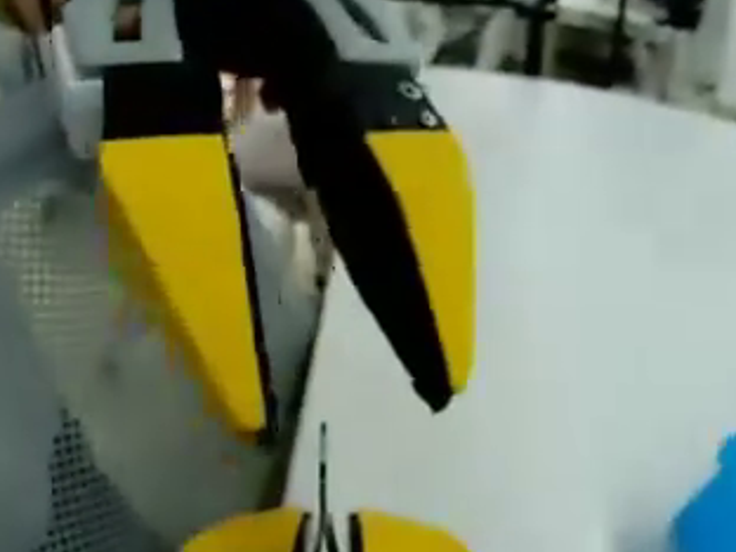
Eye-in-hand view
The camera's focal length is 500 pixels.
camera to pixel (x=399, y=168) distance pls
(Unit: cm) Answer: The depth is 9.0 cm.
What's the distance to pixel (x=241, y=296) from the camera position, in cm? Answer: I'd estimate 7.0 cm.
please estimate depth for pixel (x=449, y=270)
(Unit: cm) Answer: I'd say 8.5 cm.
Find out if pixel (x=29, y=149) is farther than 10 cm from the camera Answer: Yes
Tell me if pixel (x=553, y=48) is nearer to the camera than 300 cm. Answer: Yes
